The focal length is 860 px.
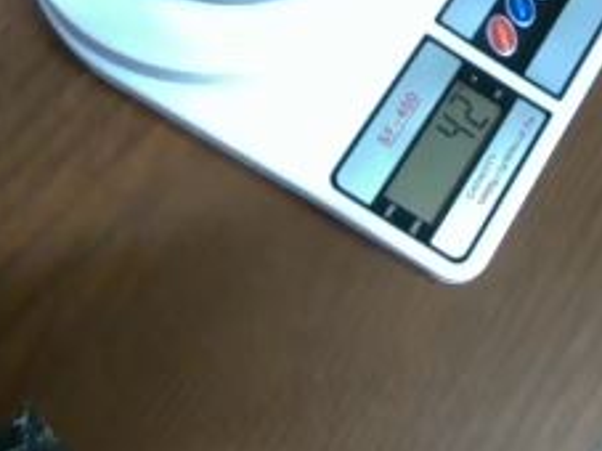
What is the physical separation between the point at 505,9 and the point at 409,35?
39mm

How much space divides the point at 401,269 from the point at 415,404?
48 mm

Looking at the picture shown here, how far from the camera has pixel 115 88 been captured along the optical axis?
342 millimetres

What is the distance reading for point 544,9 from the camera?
31.6cm

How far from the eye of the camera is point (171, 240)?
324 millimetres

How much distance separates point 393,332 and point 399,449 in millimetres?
40

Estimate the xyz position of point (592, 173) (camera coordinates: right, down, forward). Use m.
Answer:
(0.111, -0.019, 0.316)

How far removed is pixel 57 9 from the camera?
31.3 cm

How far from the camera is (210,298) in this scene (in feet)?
1.041

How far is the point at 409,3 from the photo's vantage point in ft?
1.034

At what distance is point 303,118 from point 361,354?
85 millimetres

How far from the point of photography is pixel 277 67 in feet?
1.017

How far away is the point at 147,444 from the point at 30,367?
0.048m

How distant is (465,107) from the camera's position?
0.308 metres

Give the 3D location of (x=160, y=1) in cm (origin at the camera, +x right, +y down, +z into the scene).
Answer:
(-4.7, -7.7, 30.8)

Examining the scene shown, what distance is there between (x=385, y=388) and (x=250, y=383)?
0.151 ft

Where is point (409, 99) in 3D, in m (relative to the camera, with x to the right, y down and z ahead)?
(0.039, -0.045, 0.308)

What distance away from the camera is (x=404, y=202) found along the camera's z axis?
0.301m
